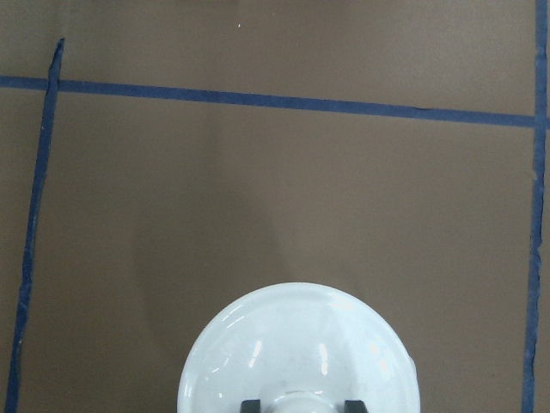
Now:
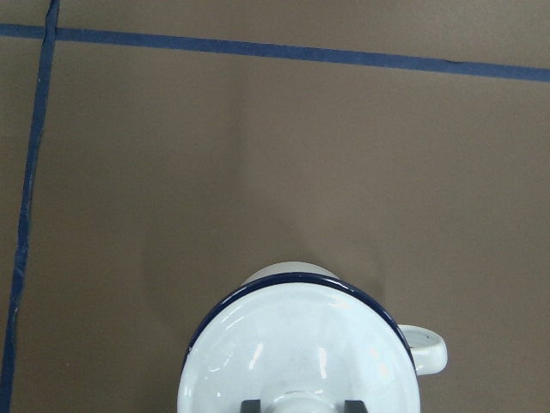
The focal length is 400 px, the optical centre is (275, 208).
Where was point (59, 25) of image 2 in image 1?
[61, 78]
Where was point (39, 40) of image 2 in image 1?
[43, 92]
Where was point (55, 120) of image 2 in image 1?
[57, 165]
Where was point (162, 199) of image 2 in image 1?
[157, 236]
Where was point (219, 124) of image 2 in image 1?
[209, 167]
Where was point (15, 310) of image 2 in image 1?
[20, 342]
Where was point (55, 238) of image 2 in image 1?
[57, 275]
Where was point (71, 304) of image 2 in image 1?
[72, 336]
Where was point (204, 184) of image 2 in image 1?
[196, 222]
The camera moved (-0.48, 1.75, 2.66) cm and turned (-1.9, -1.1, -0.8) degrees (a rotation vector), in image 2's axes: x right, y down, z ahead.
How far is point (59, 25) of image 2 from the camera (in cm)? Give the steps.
Match in image 1: (61, 78)
Lens distortion: small
With the camera's turn undone = (61, 78) rotated by (1.9, 1.1, 0.8) degrees = (70, 62)
Disparity in y = 62 − 25 = 37 px
Pixels from centre = 62 − 208 = -146 px
Depth = (focal length × move down − pixels from centre × move ahead) / disparity = (400 × 1.75 − (-146) × 2.66) / 37 = (700 − (-388.36)) / 37 = 1088.36 / 37 = 29.4 cm
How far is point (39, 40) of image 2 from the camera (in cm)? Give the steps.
Match in image 1: (43, 92)
Lens distortion: small
With the camera's turn undone = (43, 92) rotated by (1.9, 1.1, 0.8) degrees = (53, 76)
Disparity in y = 76 − 40 = 36 px
Pixels from centre = 76 − 208 = -132 px
Depth = (focal length × move down − pixels from centre × move ahead) / disparity = (400 × 1.75 − (-132) × 2.66) / 36 = (700 − (-351.12)) / 36 = 1051.12 / 36 = 29.2 cm
